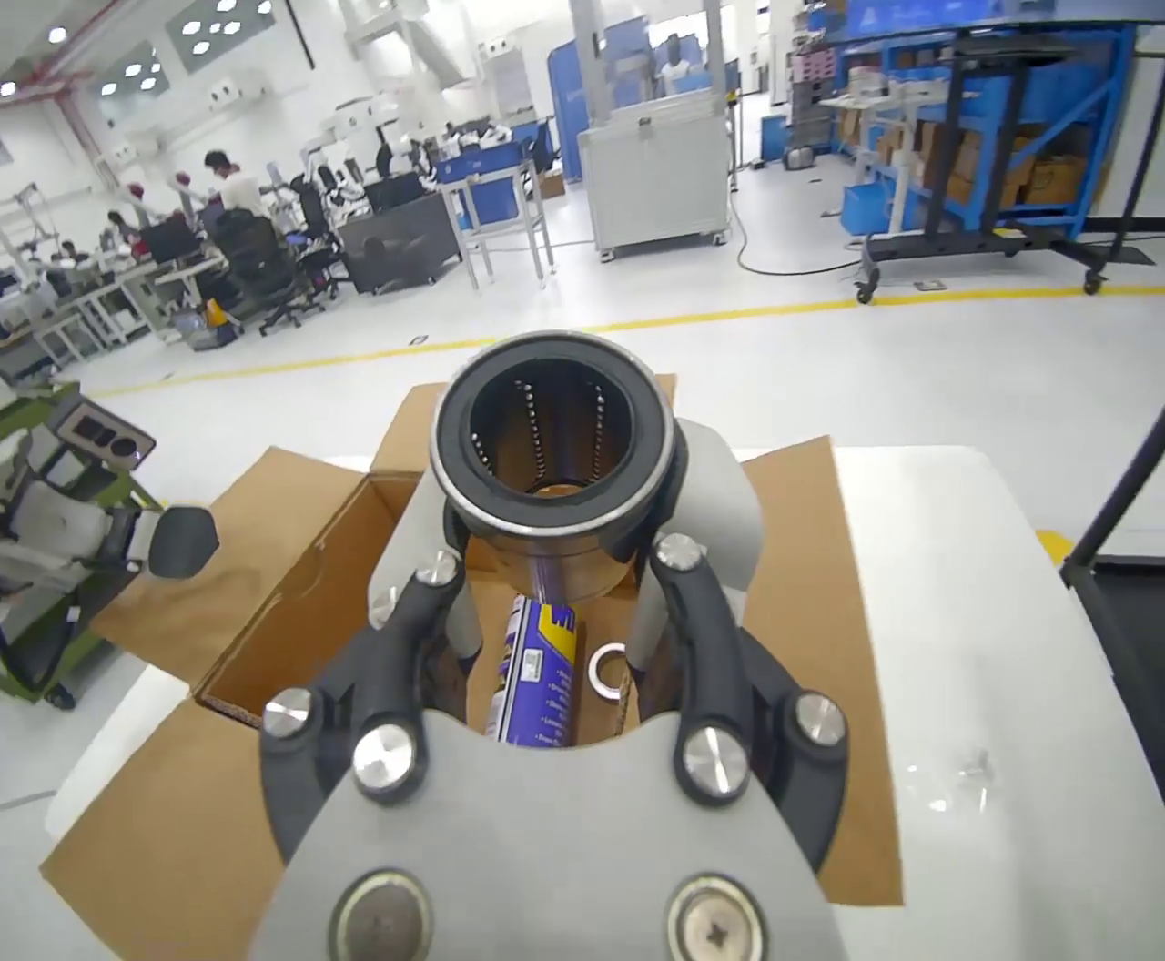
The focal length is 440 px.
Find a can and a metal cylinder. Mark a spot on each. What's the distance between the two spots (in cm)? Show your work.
Can: at (535, 675), depth ≈ 34.8 cm
Metal cylinder: at (552, 445), depth ≈ 12.3 cm
Offset across the image ≈ 17.9 cm
Depth offset = 34.8 - 12.3 = 22.5 cm
Total distance = sqrt(offset across the image^2 + depth offset^2) = sqrt(17.9^2 + 22.5^2) = 28.8 cm
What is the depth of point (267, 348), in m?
3.553
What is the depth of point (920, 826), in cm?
26.6
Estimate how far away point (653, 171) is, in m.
2.956
